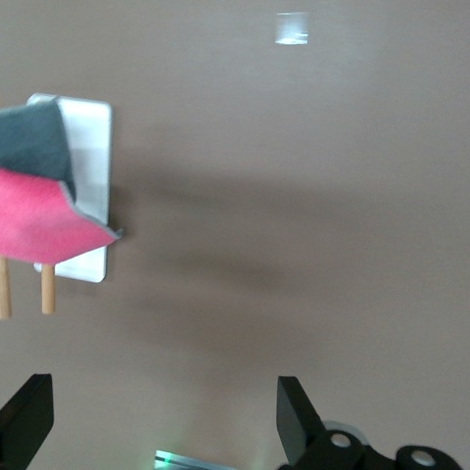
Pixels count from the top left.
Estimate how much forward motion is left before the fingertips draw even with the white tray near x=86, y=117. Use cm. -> 31.9
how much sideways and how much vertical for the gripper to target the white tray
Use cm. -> left: 11.9 / up: 18.4
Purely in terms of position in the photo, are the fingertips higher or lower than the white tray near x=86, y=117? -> lower
